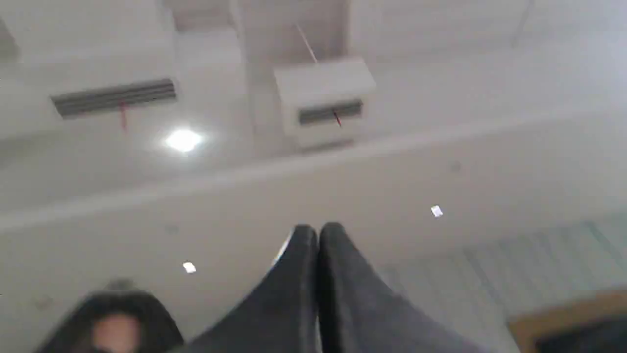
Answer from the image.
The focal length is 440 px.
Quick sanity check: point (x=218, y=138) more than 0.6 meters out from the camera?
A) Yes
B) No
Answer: A) Yes
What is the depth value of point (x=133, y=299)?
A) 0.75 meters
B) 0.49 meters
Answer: A) 0.75 meters
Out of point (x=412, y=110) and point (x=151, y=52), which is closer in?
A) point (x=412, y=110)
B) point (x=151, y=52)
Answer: B) point (x=151, y=52)
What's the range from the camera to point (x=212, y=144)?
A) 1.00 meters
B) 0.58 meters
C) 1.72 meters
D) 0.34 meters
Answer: A) 1.00 meters
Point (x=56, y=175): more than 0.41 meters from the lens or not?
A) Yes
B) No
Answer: A) Yes
